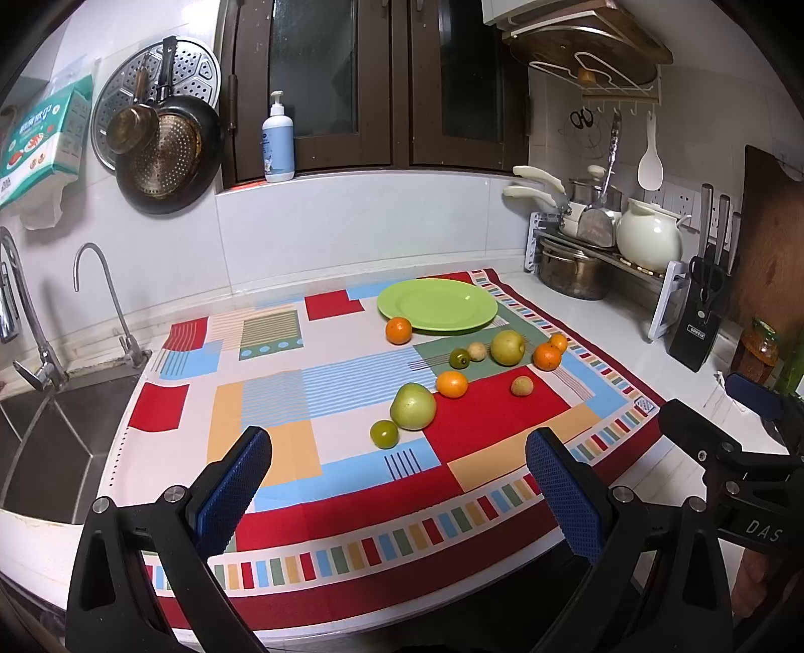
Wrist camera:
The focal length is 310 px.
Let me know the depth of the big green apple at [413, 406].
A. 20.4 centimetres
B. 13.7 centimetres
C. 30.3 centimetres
C.
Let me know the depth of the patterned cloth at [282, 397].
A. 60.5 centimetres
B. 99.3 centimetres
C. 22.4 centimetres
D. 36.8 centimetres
D.
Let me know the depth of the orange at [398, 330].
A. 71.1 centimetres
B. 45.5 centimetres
B.
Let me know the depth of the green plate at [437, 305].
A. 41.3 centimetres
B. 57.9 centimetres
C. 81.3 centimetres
B.
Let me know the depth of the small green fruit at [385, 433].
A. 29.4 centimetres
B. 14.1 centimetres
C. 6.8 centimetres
A.
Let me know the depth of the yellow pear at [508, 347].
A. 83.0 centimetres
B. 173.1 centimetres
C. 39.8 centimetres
C.
